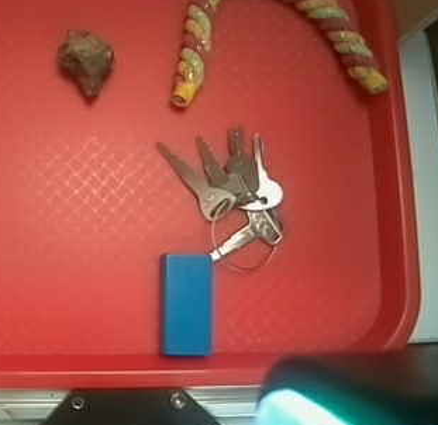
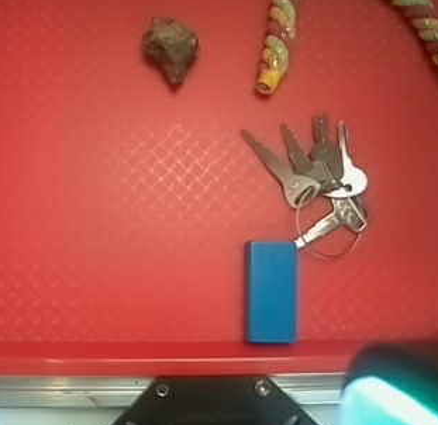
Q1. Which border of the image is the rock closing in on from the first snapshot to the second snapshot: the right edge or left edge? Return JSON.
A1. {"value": "right edge"}

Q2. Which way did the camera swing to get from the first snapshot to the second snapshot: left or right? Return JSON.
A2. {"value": "left"}

